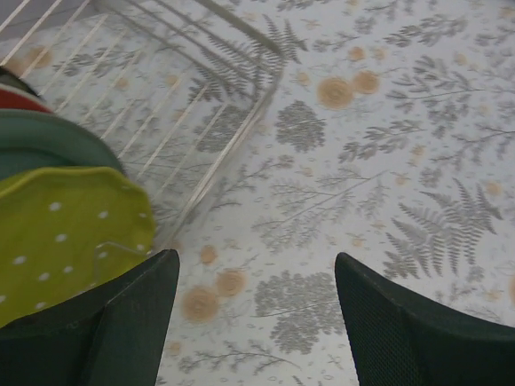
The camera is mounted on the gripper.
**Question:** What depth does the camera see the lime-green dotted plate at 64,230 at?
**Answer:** about 272 millimeters

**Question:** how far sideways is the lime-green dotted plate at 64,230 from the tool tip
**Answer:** left: 151 millimeters

